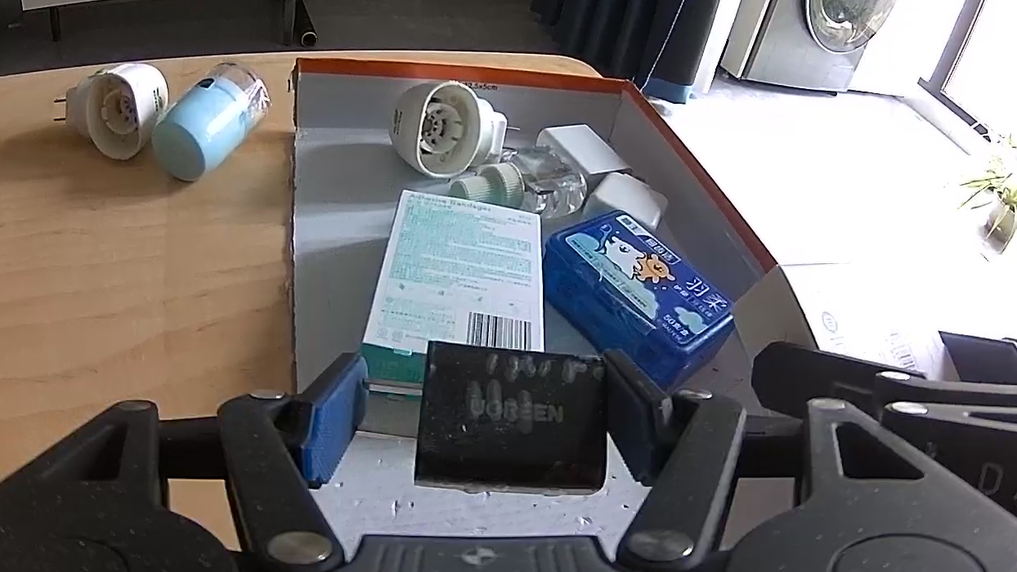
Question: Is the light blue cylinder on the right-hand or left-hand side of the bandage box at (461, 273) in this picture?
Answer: left

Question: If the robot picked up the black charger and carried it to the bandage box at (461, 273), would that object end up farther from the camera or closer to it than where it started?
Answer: farther

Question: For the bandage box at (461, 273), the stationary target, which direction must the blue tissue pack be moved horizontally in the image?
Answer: left

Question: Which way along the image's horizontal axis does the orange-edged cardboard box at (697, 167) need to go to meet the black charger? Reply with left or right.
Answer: left

